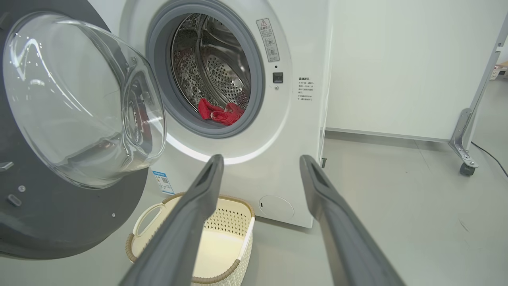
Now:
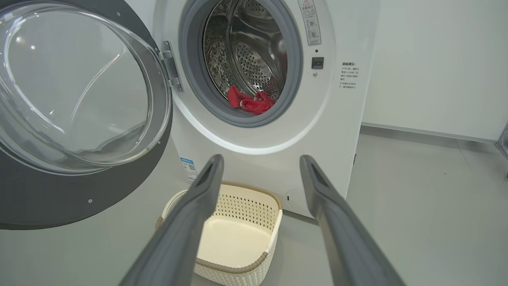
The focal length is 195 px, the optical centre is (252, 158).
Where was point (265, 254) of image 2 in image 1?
[237, 261]
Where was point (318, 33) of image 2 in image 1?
[276, 51]
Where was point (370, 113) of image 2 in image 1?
[337, 119]
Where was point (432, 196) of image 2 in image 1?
[395, 194]
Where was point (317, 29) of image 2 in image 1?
[275, 47]
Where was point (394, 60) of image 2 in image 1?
[354, 70]
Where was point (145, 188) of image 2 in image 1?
hidden
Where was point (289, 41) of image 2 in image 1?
[250, 58]
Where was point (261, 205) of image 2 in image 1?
[235, 213]
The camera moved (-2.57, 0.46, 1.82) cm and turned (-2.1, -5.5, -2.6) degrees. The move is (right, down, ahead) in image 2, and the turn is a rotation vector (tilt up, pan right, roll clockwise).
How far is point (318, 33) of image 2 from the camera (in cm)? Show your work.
In image 1: (276, 51)
Lens distortion: small
With the camera's turn undone = (276, 51) rotated by (2.1, 5.5, 2.6) degrees = (301, 41)
Parallax in x = 301 − 318 = -17 px
Pixels from centre = 301 − 252 = 49 px
Depth = (focal length × move right − pixels from centre × move ahead) ÷ parallax = (195 × (-2.57) − 49 × 1.82) ÷ (-17) = (-501.15 − 89.18) ÷ (-17) = -590.33 ÷ (-17) = 34.7 cm
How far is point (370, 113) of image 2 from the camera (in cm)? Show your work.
In image 1: (337, 119)
Lens distortion: small
With the camera's turn undone = (337, 119) rotated by (2.1, 5.5, 2.6) degrees = (363, 114)
Parallax in x = 363 − 370 = -7 px, too small to triangulate
Estimated depth ≈ 91.7 cm
